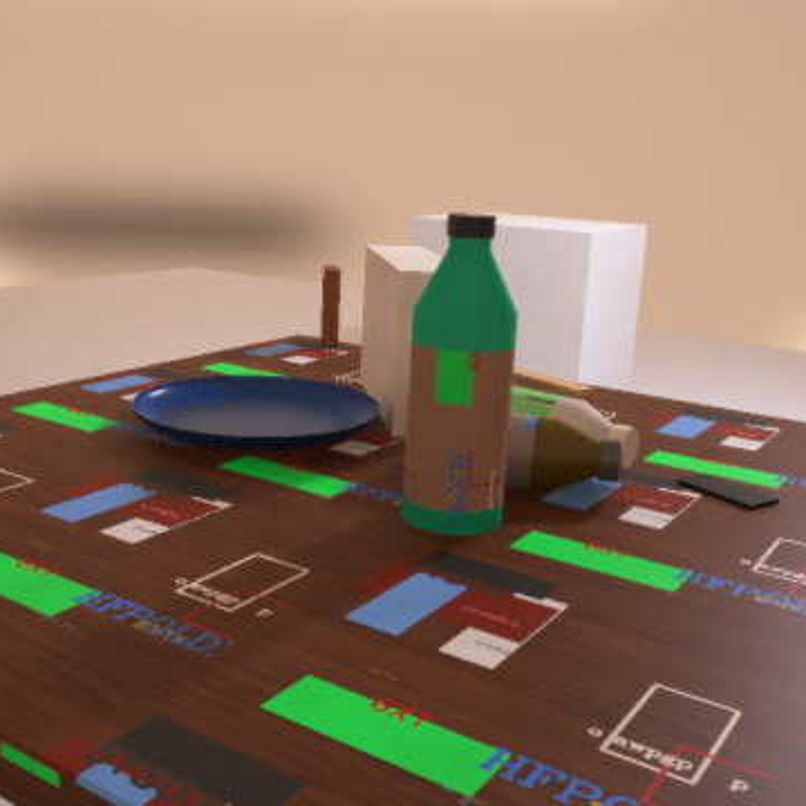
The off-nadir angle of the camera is 76°.
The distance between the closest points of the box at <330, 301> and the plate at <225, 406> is 0.247 m.
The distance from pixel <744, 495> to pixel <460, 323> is 0.271 m.
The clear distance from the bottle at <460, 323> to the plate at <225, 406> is 0.113 m.
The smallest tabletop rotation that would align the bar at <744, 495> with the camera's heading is 36°.
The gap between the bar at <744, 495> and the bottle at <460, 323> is 0.165 m.
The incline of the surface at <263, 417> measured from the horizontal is 0°.
